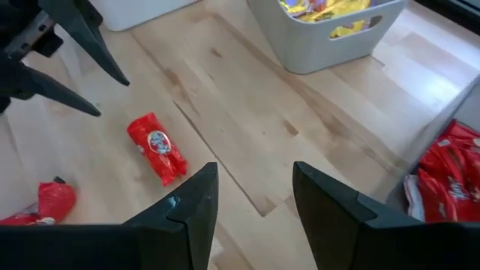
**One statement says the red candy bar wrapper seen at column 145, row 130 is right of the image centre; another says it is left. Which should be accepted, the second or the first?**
the second

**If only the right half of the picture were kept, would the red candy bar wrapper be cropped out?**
yes

